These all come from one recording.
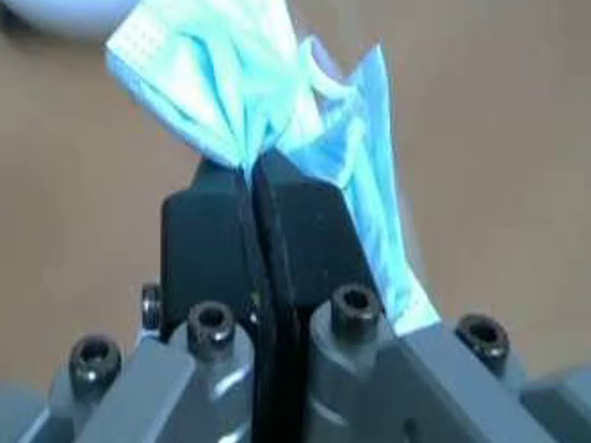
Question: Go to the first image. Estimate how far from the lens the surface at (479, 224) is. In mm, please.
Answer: approximately 474 mm

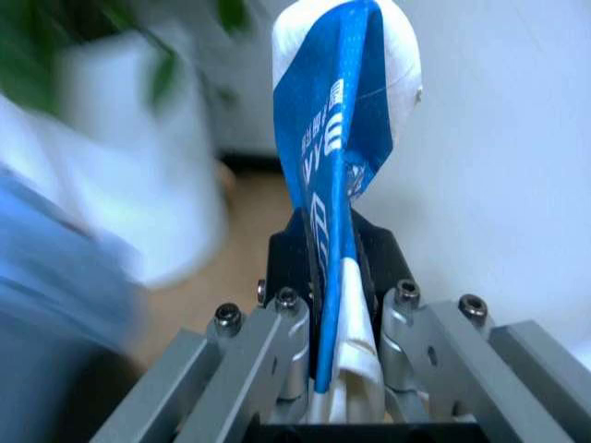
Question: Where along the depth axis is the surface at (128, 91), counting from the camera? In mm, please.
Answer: approximately 601 mm

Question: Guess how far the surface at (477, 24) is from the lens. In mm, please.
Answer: approximately 221 mm

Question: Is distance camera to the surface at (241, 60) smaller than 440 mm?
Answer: nope

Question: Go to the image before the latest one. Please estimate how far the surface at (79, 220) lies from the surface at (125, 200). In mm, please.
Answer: approximately 42 mm

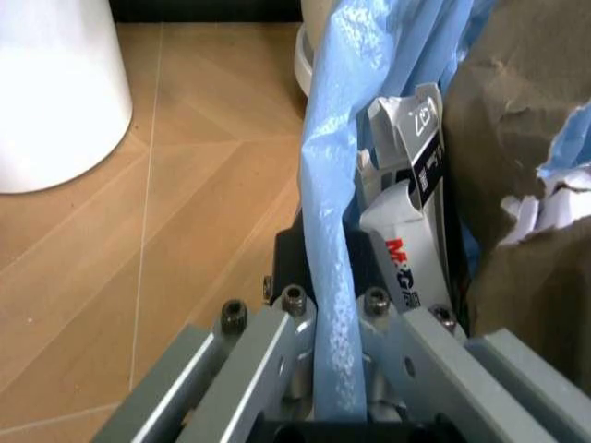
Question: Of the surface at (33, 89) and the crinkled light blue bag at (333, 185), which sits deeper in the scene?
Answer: the surface at (33, 89)

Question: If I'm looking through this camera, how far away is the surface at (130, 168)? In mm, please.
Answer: approximately 625 mm

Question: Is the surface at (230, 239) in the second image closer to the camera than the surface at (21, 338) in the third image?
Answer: nope

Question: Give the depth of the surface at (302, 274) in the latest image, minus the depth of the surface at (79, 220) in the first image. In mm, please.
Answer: -369 mm

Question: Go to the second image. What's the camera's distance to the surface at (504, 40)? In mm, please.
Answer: approximately 218 mm

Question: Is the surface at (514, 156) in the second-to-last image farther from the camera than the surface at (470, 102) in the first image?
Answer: nope

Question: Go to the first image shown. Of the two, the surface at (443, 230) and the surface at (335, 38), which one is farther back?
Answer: the surface at (335, 38)

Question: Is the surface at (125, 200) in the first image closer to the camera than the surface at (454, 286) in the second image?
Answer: nope

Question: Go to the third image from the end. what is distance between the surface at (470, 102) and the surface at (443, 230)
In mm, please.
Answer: approximately 107 mm

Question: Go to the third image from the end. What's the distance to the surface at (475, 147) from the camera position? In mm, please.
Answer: approximately 507 mm

